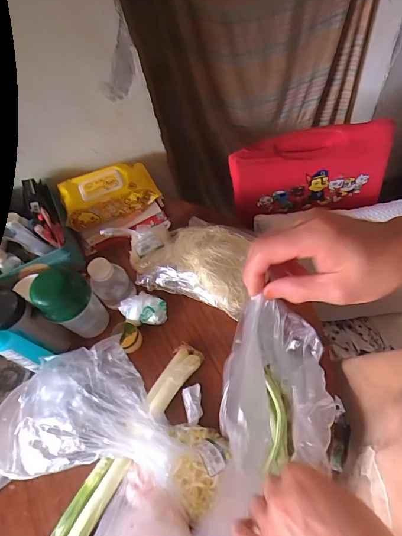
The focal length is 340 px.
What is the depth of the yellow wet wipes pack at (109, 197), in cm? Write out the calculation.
Endpoints: (64, 209), (153, 179)
True span: about 22.1 cm
Span in pixels = sqrt((153 - 64)^2 + (209 - 179)^2) = 94 px
Distance from the camera = focal length * true span / span in pixels = 340 * 22.1 / 94 = 79.9 cm
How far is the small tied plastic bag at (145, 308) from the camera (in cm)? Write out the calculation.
Endpoints: (118, 308), (167, 308)
True span: about 9.8 cm
Span in pixels = 167 - 118 = 49 px
Distance from the camera = focal length * true span / span in pixels = 340 * 9.8 / 49 = 68.0 cm
